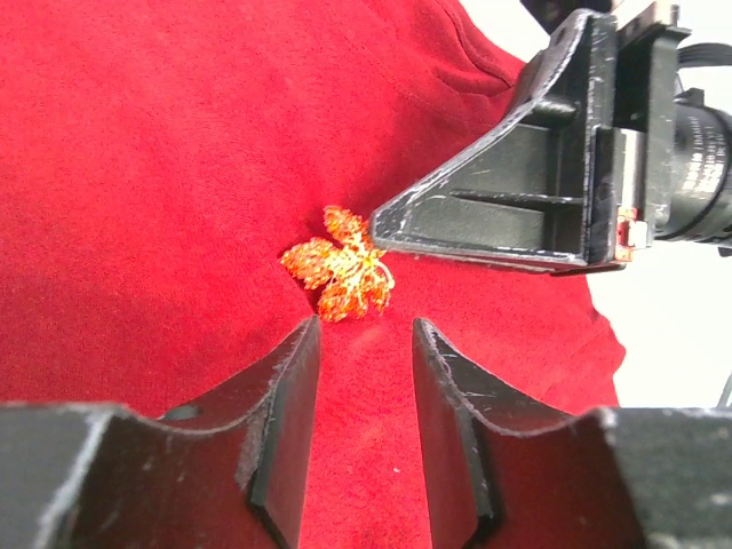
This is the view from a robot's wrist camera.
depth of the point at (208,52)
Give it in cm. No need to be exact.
Around 18 centimeters.

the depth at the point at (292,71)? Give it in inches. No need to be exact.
Approximately 8 inches.

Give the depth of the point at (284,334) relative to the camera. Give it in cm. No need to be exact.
It's about 17 centimeters away.

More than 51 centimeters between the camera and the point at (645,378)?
No

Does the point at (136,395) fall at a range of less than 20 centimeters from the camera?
Yes

